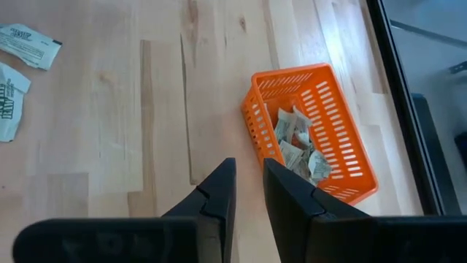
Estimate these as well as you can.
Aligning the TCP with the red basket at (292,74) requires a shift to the right.
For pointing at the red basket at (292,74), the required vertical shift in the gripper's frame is up.
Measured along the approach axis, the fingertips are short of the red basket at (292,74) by 0.163 m.
